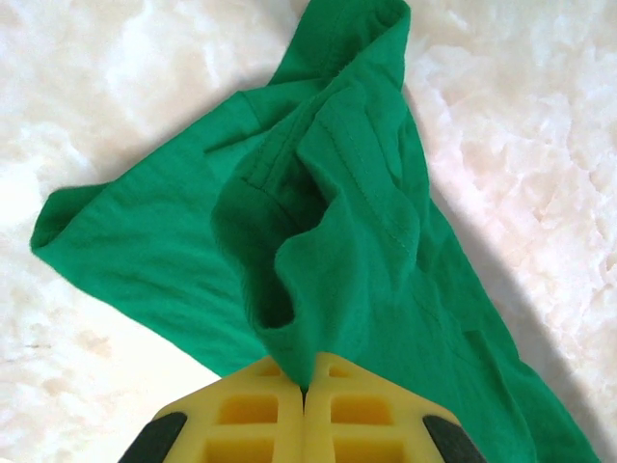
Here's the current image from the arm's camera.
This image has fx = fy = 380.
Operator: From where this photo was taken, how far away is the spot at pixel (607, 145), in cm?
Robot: Approx. 24.8 cm.
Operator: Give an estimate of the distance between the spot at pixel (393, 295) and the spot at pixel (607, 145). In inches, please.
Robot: Approx. 7.0 in.
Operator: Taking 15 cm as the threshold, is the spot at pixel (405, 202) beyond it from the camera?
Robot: Yes.
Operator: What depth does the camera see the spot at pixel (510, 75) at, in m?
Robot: Approx. 0.216 m.
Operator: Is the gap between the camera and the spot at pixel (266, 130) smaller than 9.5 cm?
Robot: No.
